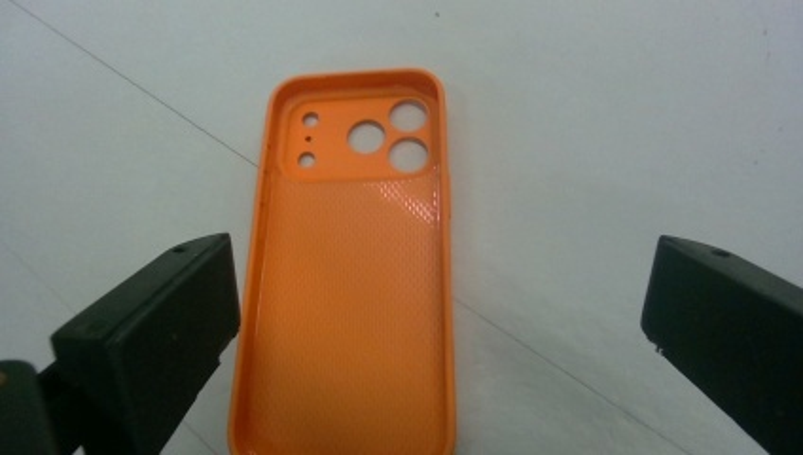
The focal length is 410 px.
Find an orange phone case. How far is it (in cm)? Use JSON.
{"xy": [343, 374], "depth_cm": 14.7}
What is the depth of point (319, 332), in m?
0.15
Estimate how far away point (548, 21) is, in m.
0.19
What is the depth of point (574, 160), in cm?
16.7
